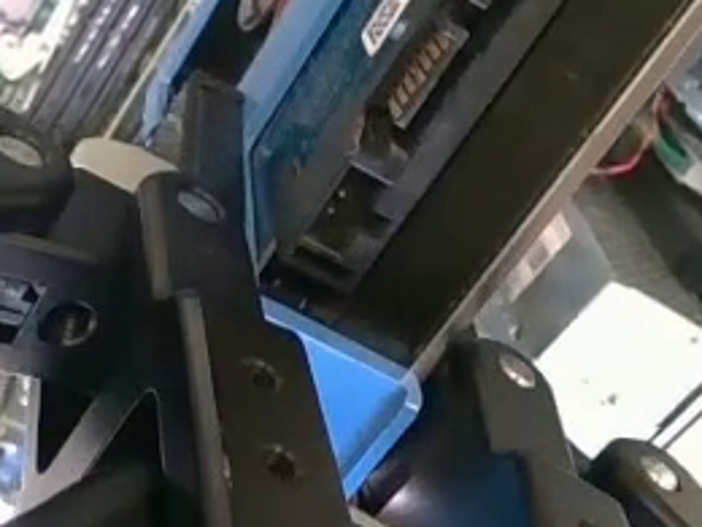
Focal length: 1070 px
The depth of the spot at pixel [400, 336] is 132mm.
The depth of the spot at pixel [376, 144] is 125mm.
The depth of the spot at pixel [160, 290] is 98mm.
The depth of the spot at pixel [152, 220] is 108mm.
